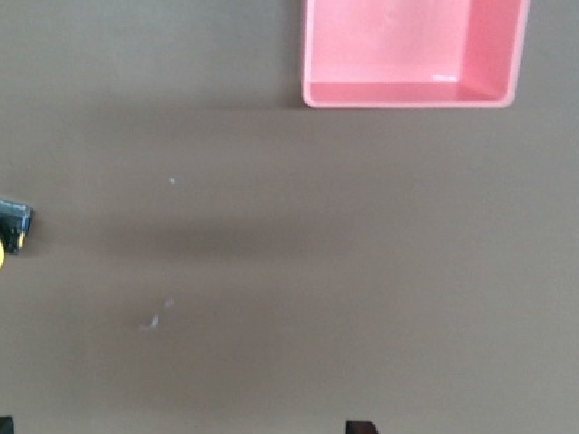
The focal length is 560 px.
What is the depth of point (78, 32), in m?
0.429
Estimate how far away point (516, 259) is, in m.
0.502
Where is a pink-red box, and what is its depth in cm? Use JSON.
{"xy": [414, 19], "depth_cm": 42.9}
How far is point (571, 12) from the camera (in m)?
0.432
